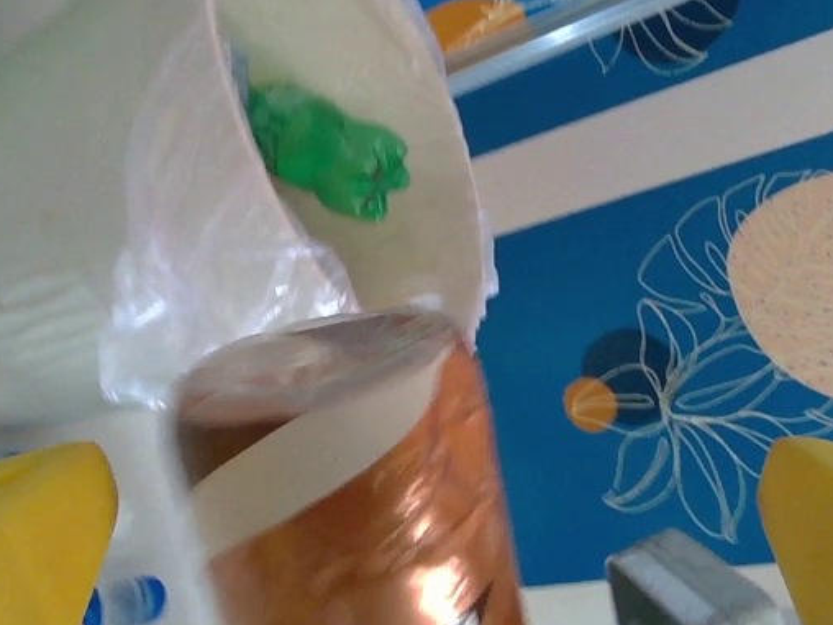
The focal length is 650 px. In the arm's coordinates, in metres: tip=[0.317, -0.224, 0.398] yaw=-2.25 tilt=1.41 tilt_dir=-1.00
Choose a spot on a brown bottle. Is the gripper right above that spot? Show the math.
Brown bottle: pixel (336, 451)
Where the gripper would land: (410, 479)
Offset right in the picture ≈ -0.011 m
Offset up in the picture ≈ 0.000 m
Picture right, in the arm's axes = (cos(yaw), sin(yaw)) = (cos(-2.25), sin(-2.25)) = (-0.628, -0.778)
Picture up, in the arm's axes = (-sin(yaw), cos(yaw)) = (0.778, -0.628)
Move = offset right × picture right + offset up × picture up = -0.011 × (-0.628, -0.778) + 0.000 × (0.778, -0.628) = (0.007, 0.009) m
New position = tip + move = (0.317, -0.224) + (0.007, 0.009) = (0.324, -0.215) m
Distance to move = √(0.007² + 0.009²) = 0.011 m
Lined up (within 0.02 m)? 0.011 < 0.02, so yes
